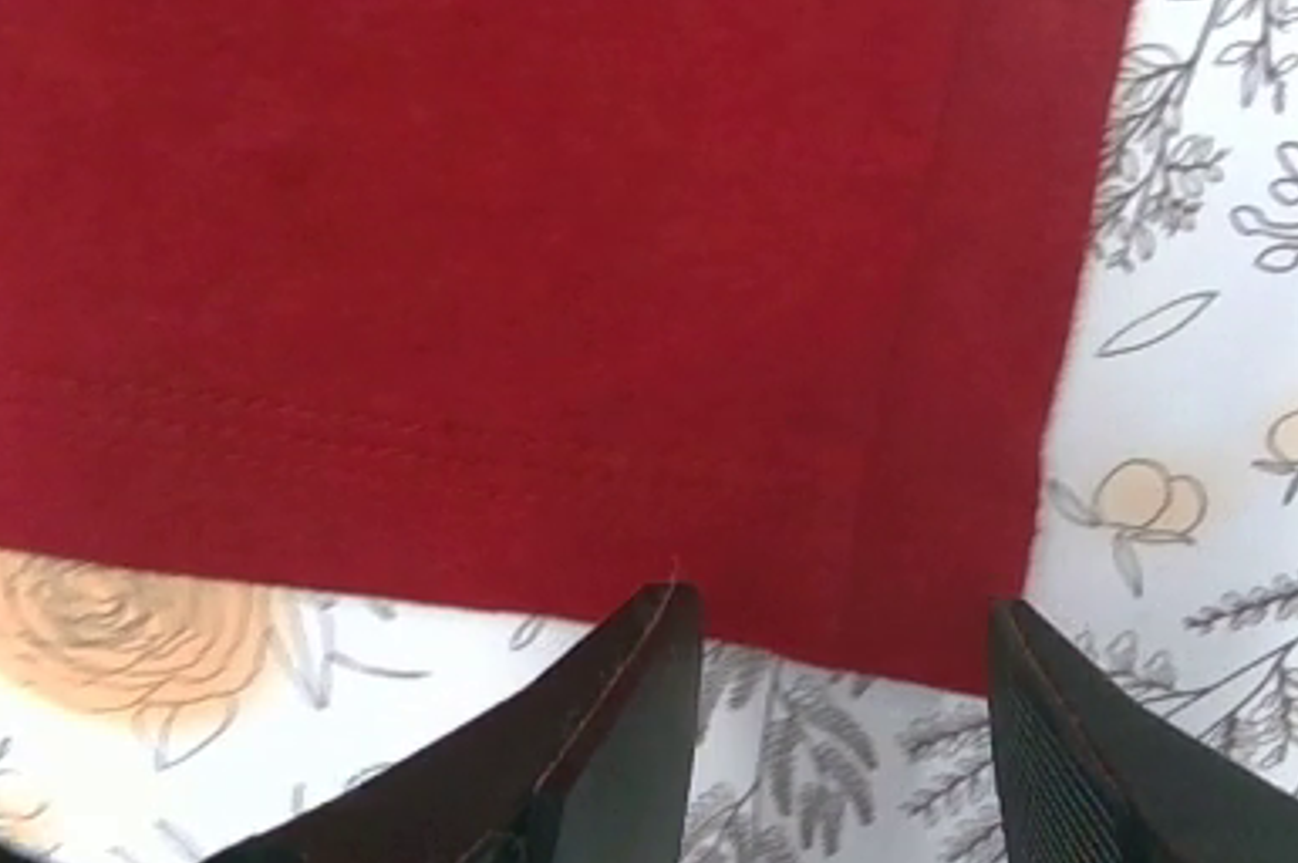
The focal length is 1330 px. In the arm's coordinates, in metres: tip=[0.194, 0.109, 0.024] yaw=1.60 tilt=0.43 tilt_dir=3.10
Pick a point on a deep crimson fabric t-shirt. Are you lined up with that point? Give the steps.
Deep crimson fabric t-shirt: at (436, 69)
Going straight down, the gripper lands at: (832, 548)
Error right in the image: about -0.040 m
Error up in the image: about 0.057 m
Image right, in the arm's axes = (cos(yaw), sin(yaw)) = (cos(1.60), sin(1.60)) = (-0.029, 1.000)
Image up, in the arm's axes = (-sin(yaw), cos(yaw)) = (-1.000, -0.029)
Move = error right * image right + error up * image up = -0.040 * (-0.029, 1.000) + 0.057 * (-1.000, -0.029) = (-0.056, -0.042) m
Target = tip + move = (0.194, 0.109) + (-0.056, -0.042) = (0.138, 0.067) m
Length of the move = sqrt((-0.056)^2 + (-0.042)^2) = 0.070 m
Lined up (within 0.02 m)? 0.070 >= 0.02, so no
